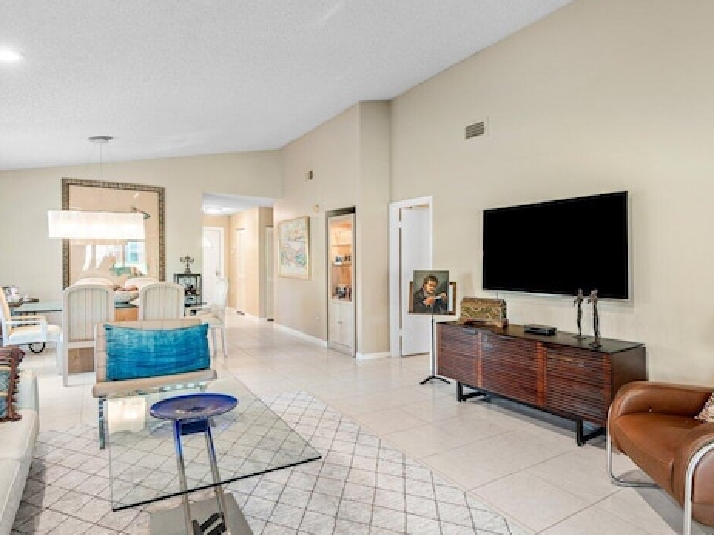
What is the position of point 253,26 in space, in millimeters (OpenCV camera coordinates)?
(-735, -1734, 3536)

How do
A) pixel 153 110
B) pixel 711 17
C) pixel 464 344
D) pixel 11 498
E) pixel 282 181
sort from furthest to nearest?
pixel 282 181 > pixel 153 110 > pixel 464 344 > pixel 711 17 > pixel 11 498

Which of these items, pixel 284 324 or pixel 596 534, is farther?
pixel 284 324

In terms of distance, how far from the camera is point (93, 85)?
4179mm

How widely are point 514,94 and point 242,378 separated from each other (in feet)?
13.3

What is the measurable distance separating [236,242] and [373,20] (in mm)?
8429

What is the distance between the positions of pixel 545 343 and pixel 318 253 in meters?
4.37

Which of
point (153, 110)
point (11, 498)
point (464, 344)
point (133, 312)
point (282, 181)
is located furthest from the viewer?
point (282, 181)

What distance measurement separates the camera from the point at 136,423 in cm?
270

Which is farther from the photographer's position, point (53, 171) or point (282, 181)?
point (282, 181)

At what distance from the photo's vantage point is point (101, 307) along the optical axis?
5247 mm

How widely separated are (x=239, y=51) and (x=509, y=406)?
12.4 feet

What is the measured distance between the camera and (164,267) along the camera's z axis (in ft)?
25.6

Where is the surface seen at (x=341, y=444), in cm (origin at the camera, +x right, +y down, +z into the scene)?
(-10, 124, 341)

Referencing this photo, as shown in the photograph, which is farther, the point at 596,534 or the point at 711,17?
the point at 711,17

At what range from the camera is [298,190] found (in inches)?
315

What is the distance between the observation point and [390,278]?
6312mm

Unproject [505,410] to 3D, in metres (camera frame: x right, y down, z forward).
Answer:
(1.29, 1.25, 4.13)

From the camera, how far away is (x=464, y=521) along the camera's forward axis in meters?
2.38

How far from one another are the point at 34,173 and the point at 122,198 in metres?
1.13

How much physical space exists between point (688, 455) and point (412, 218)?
180 inches

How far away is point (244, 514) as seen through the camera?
8.36ft

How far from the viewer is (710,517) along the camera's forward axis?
1978 mm
